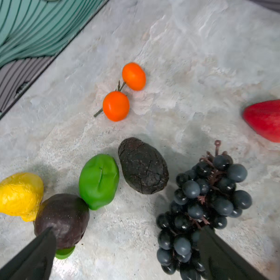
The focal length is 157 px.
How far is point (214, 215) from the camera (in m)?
0.184
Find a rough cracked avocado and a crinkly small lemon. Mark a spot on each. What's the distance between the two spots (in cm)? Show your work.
Rough cracked avocado: pixel (143, 166), depth ≈ 18.6 cm
Crinkly small lemon: pixel (18, 194), depth ≈ 18.3 cm
Difference in the image plane ≈ 14.9 cm
Depth difference = 18.6 − 18.3 = 0.3 cm
Straight-line distance = √(difference in the image plane² + depth difference²) = √(14.9² + 0.3²) = 14.9 cm
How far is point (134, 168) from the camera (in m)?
0.188
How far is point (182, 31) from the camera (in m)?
0.319
